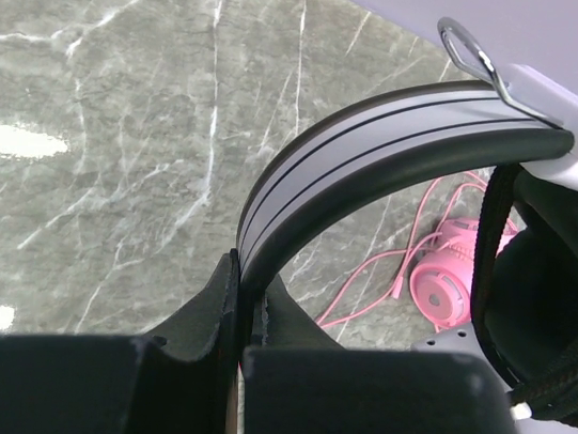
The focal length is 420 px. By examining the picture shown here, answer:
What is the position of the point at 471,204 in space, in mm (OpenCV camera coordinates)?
(274, -19, 638)

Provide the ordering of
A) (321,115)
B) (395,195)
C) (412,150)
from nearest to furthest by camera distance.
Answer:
(412,150) → (321,115) → (395,195)

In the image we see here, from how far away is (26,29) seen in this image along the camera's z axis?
0.344m

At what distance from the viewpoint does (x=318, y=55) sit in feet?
1.587

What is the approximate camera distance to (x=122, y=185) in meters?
0.396

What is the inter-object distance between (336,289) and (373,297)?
0.064 m

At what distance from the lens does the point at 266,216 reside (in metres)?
0.110

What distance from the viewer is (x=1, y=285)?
357 mm

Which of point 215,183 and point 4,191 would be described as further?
point 215,183

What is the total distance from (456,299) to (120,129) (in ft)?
1.406

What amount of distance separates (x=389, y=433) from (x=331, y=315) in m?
0.518

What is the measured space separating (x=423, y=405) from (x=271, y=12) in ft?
1.574

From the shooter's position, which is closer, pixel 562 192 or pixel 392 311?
pixel 562 192

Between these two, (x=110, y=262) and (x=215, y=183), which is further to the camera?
(x=215, y=183)

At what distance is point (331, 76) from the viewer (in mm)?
496

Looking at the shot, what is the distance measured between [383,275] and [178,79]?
0.356 meters

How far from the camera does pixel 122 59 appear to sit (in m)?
0.384

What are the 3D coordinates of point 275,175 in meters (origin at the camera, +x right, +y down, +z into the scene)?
(-0.004, -0.011, 0.114)

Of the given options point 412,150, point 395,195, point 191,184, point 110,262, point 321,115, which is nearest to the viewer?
point 412,150

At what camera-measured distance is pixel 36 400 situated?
0.031 m

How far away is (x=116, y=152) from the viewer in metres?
0.391

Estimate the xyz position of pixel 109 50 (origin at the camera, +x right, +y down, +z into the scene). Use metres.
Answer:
(-0.166, -0.154, 0.377)

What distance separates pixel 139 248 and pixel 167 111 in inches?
5.46
